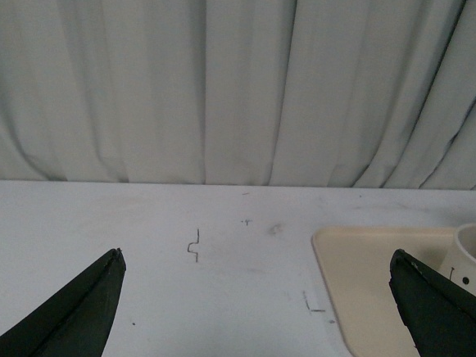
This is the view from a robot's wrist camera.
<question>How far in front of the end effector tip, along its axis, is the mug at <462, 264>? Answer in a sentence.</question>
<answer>Counting only the direction the gripper points, the mug at <462, 264> is ahead of the jaw tips by 18.1 cm.</answer>
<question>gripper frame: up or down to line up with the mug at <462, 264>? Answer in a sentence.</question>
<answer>To aim directly at the mug at <462, 264>, the end effector must shift, in its own frame, down.</answer>
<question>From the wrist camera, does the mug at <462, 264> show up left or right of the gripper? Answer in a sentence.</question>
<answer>Horizontally, the mug at <462, 264> is offset from the gripper to the right.</answer>
